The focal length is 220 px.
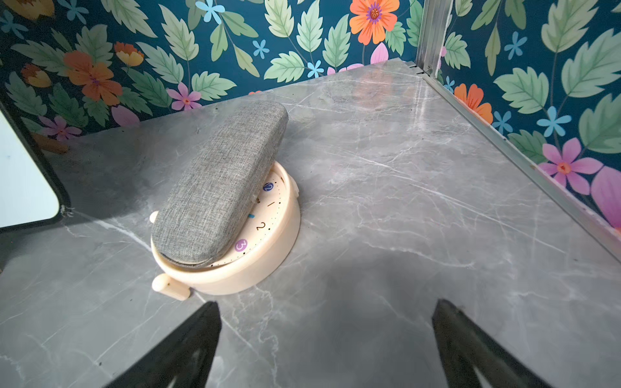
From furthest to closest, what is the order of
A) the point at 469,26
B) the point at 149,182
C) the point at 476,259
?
the point at 469,26 → the point at 149,182 → the point at 476,259

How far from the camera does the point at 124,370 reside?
0.534 feet

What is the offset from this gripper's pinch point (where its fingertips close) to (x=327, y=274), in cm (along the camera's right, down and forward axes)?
(0.6, 1.8, 9.2)

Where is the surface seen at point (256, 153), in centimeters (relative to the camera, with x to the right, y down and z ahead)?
(-5.6, -3.1, 19.4)

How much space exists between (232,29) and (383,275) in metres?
0.418

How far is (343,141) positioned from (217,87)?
284mm

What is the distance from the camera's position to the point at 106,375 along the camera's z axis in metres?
0.162

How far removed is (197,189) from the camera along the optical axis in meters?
0.171

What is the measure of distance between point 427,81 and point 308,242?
351 millimetres

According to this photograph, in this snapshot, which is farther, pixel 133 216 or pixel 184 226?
pixel 133 216

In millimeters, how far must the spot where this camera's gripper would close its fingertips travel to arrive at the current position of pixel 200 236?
105

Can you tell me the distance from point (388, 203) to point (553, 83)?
8.62 inches

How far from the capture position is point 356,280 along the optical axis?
18.1 centimetres

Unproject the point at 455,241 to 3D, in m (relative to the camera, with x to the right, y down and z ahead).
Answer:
(0.120, 0.042, 0.191)

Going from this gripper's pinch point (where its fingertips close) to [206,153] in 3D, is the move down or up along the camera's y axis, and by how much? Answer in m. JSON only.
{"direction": "up", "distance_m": 0.081}

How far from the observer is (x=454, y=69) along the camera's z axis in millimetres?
365

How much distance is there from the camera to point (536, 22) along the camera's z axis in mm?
241

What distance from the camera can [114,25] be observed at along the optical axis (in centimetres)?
33.2

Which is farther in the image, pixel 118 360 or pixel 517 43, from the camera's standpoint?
pixel 517 43

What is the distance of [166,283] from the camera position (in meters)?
0.166

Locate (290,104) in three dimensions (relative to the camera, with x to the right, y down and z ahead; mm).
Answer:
(-51, -142, 388)

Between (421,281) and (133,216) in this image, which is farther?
(133,216)

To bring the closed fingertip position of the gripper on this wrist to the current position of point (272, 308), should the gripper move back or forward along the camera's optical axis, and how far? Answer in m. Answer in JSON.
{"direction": "forward", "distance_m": 0.081}

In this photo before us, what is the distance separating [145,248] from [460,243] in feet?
1.018

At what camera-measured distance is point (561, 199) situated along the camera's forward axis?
20.8cm

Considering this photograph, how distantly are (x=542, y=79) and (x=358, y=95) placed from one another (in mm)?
231

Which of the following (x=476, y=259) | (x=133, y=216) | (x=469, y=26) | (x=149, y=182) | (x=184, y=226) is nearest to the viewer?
(x=184, y=226)
